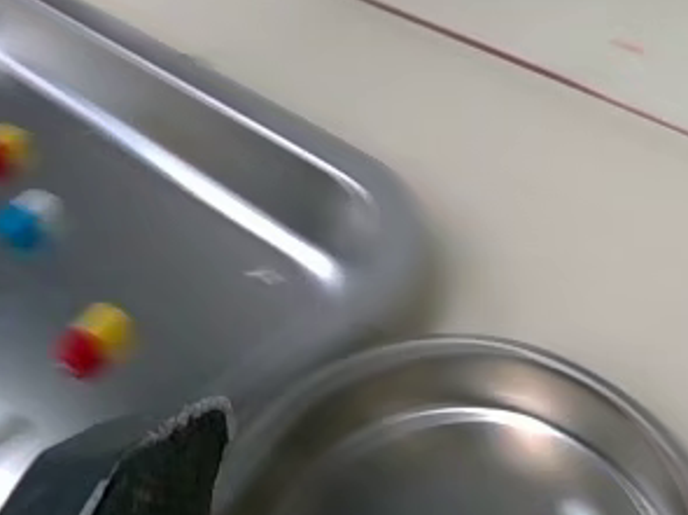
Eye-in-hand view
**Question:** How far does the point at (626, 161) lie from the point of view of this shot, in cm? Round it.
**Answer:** 27 centimetres

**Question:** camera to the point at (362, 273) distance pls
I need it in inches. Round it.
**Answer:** 9 inches

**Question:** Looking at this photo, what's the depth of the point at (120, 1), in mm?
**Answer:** 391 millimetres

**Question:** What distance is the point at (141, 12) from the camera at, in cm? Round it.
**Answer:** 38 centimetres

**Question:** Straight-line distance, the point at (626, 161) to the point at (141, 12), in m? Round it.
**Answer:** 0.21 metres

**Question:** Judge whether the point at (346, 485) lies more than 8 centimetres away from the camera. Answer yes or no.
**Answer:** yes

